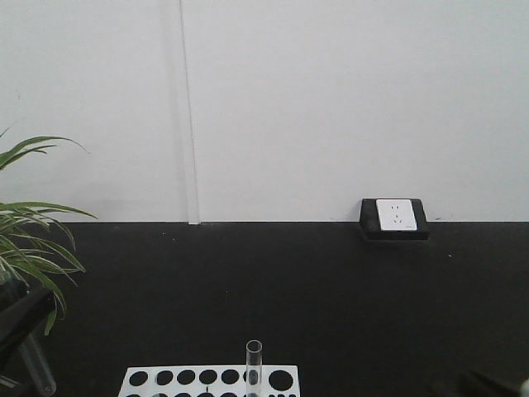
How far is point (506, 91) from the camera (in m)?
0.92
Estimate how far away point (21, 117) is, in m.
0.96
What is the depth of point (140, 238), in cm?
101.8
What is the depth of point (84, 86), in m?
0.93
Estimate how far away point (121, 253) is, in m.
0.95
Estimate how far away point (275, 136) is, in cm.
97.2
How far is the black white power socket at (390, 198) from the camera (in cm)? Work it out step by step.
Opposite edges: (360, 198), (420, 198)
Physical size: about 15.7 cm
Size in the image = 420 - 360 = 60 px
Focal length: about 410 px
Distance = focal length * physical size / size in the image = 410 * 15.7 / 60 = 107.3 cm
